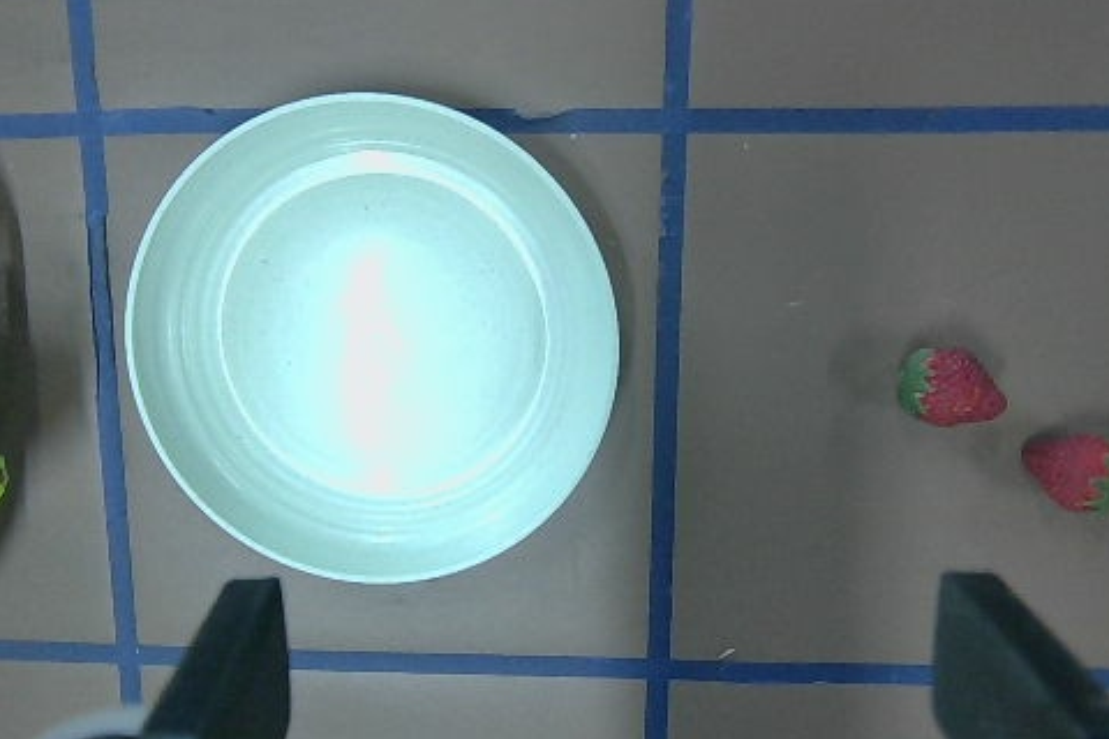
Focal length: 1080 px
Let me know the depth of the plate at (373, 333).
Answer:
Somewhere near 44.2 cm.
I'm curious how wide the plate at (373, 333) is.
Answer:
19.5 cm wide.
